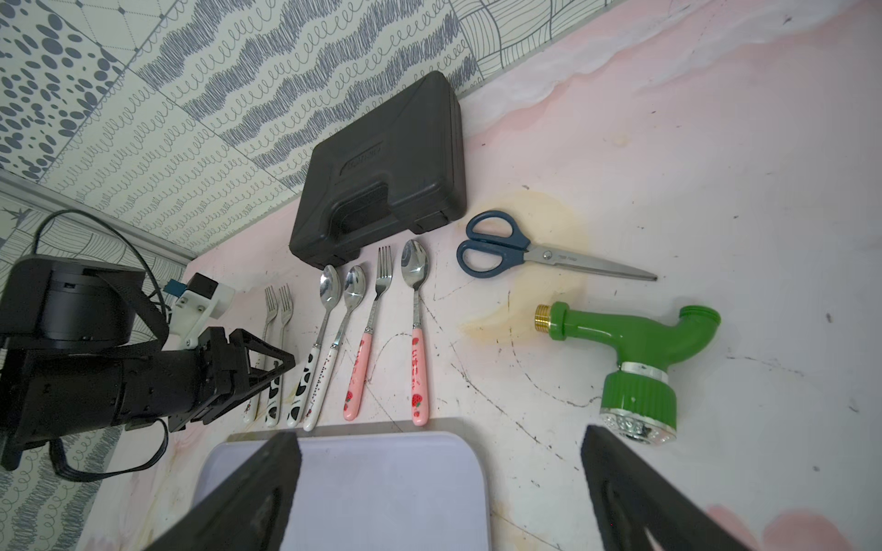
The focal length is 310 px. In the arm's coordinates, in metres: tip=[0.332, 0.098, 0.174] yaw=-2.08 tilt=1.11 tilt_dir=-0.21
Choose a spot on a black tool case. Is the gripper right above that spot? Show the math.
Black tool case: at (384, 184)
Going straight down, the gripper lands at: (553, 466)
Error right in the image ≈ -0.123 m
Error up in the image ≈ 0.254 m
Image right, in the arm's axes = (cos(yaw), sin(yaw)) = (cos(-2.08), sin(-2.08)) = (-0.487, -0.873)
Image up, in the arm's axes = (-sin(yaw), cos(yaw)) = (0.873, -0.487)
Move = error right × image right + error up × image up = -0.123 × (-0.487, -0.873) + 0.254 × (0.873, -0.487) = (0.282, -0.016) m
Goal = tip + move = (0.332, 0.098) + (0.282, -0.016) = (0.614, 0.082) m
Distance to move = √(0.282² + (-0.016)²) = 0.282 m
Lined up (within 0.02 m)? 0.282 ≥ 0.02, so no
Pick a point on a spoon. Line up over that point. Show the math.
Spoon: at (356, 282)
Going straight down, the gripper lands at: (553, 466)
Error right in the image ≈ -0.195 m
Error up in the image ≈ 0.182 m
Image right, in the arm's axes = (cos(yaw), sin(yaw)) = (cos(-2.08), sin(-2.08)) = (-0.487, -0.873)
Image up, in the arm's axes = (-sin(yaw), cos(yaw)) = (0.873, -0.487)
Move = error right × image right + error up × image up = -0.195 × (-0.487, -0.873) + 0.182 × (0.873, -0.487) = (0.254, 0.082) m
Goal = tip + move = (0.332, 0.098) + (0.254, 0.082) = (0.586, 0.180) m
Distance to move = √(0.254² + 0.082²) = 0.267 m
Lined up before moving (within 0.02 m)? 0.267 ≥ 0.02, so no
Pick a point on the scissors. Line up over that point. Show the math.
Scissors: at (512, 247)
Going straight down, the gripper lands at: (553, 466)
Error right in the image ≈ -0.003 m
Error up in the image ≈ 0.166 m
Image right, in the arm's axes = (cos(yaw), sin(yaw)) = (cos(-2.08), sin(-2.08)) = (-0.487, -0.873)
Image up, in the arm's axes = (-sin(yaw), cos(yaw)) = (0.873, -0.487)
Move = error right × image right + error up × image up = -0.003 × (-0.487, -0.873) + 0.166 × (0.873, -0.487) = (0.146, -0.078) m
Goal = tip + move = (0.332, 0.098) + (0.146, -0.078) = (0.478, 0.020) m
Distance to move = √(0.146² + (-0.078)²) = 0.166 m
Lined up before moving (within 0.02 m)? 0.166 ≥ 0.02, so no
